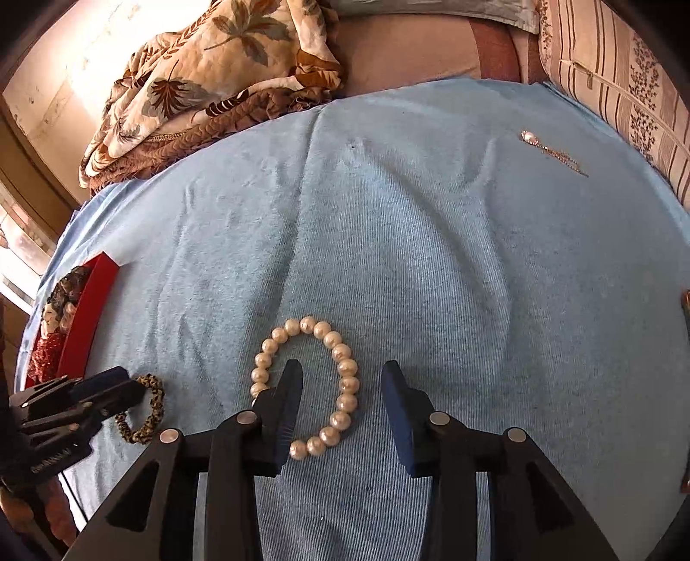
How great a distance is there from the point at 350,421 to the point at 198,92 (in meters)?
0.503

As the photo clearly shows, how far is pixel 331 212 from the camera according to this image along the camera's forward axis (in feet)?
0.636

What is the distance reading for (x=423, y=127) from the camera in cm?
22.8

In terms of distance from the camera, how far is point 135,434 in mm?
130

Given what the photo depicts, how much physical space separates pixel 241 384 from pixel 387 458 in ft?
0.297

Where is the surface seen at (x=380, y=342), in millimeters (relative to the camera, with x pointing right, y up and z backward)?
(21, -23, -134)

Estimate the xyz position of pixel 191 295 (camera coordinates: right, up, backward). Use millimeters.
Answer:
(-121, 2, -193)

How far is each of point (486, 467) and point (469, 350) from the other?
0.216 ft

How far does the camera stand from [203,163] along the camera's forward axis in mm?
337

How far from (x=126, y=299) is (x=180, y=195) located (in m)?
0.165

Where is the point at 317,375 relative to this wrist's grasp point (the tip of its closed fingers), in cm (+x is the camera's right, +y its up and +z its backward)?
(-1.3, -0.4, -0.5)

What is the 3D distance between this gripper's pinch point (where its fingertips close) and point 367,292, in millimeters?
48

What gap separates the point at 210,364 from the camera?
0.507 feet

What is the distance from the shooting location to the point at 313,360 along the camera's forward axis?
139 mm

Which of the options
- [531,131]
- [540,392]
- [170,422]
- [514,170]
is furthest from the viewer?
[531,131]

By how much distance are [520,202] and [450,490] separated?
0.617 feet

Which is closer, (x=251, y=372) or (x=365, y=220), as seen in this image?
(x=251, y=372)

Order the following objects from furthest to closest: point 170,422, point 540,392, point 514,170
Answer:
point 514,170
point 170,422
point 540,392

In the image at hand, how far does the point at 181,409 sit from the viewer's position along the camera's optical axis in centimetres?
14.2

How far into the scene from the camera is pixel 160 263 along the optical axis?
0.759 feet

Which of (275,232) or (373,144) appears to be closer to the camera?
(275,232)

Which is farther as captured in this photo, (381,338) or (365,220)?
(365,220)

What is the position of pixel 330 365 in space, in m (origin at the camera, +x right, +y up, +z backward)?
(-0.005, -0.035, -0.135)

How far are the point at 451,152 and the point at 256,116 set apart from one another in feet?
1.175

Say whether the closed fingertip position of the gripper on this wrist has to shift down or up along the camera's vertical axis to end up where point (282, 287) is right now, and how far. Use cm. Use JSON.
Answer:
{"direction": "up", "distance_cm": 4.3}

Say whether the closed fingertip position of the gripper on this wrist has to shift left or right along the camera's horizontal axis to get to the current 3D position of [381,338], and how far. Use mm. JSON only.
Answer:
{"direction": "right", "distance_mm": 20}

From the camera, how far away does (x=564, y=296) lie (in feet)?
0.368
